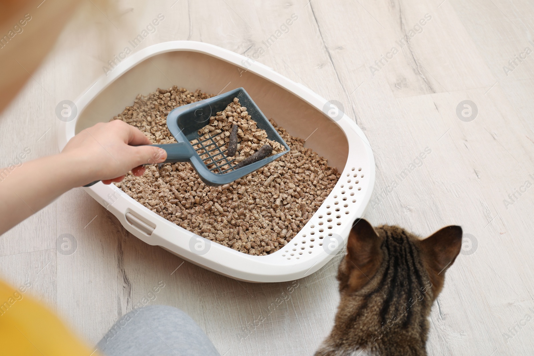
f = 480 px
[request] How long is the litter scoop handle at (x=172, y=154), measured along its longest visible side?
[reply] approx. 142 millimeters
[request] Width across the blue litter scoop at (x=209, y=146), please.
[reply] approx. 121 millimeters
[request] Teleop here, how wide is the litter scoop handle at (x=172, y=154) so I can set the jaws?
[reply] approx. 24 millimeters
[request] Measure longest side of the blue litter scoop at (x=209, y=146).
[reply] approx. 277 millimeters
